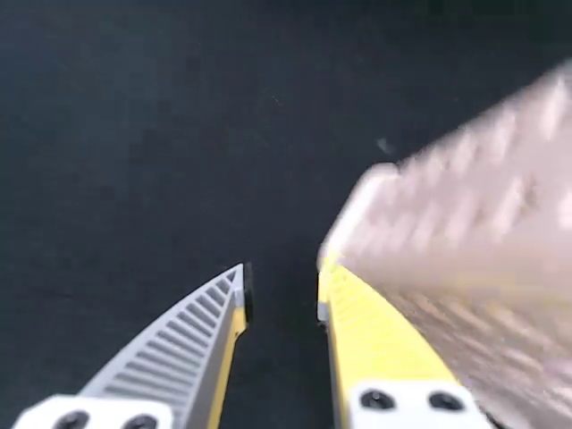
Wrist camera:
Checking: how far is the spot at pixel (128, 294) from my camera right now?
about 19.0cm
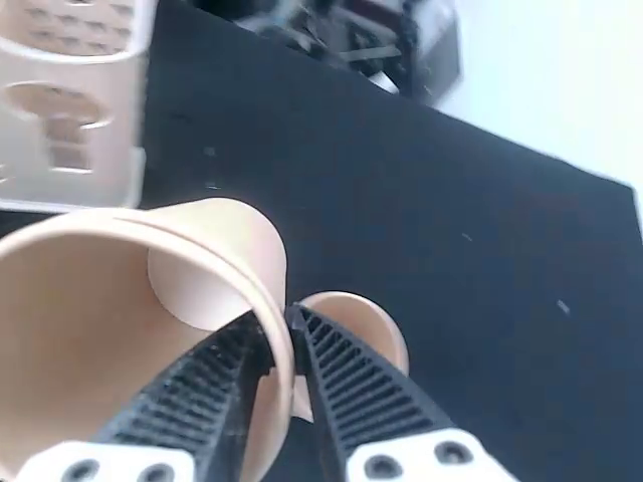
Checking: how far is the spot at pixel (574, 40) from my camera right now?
about 89.5cm
